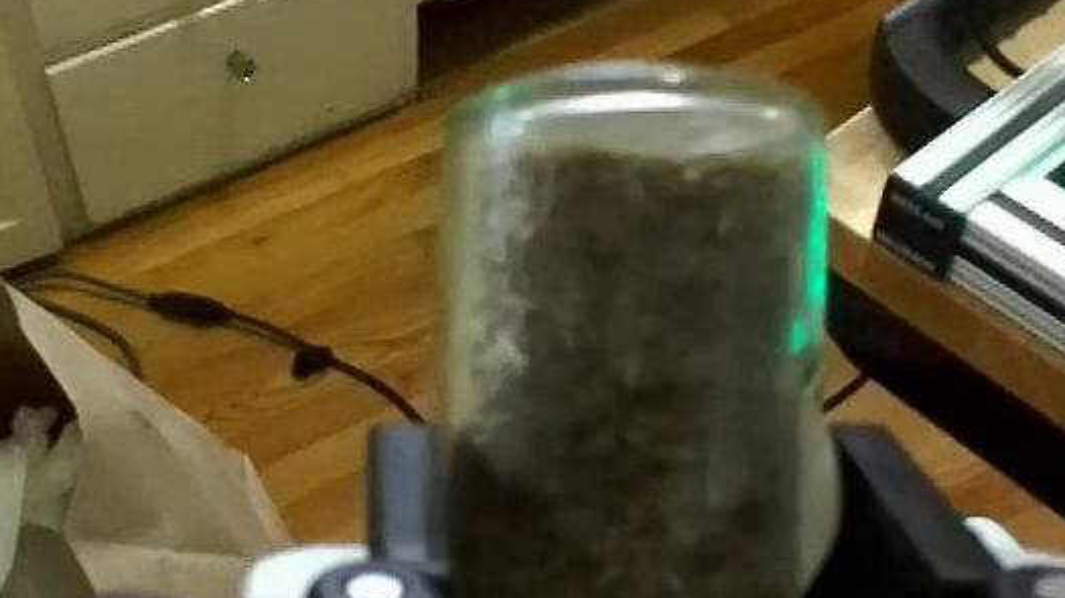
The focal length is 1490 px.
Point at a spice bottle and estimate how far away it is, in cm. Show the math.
Location: (637, 449)
Edges: (444, 454), (827, 447)
Size in the image = √((827 − 444)² + (454 − 447)²) = 383 px
Physical size ≈ 4.0 cm
Distance from the camera = focal length × physical size / size in the image = 1490 × 4.0 / 383 = 15.6 cm
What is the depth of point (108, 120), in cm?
175.6
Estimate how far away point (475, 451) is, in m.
0.16
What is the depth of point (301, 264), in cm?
181.6
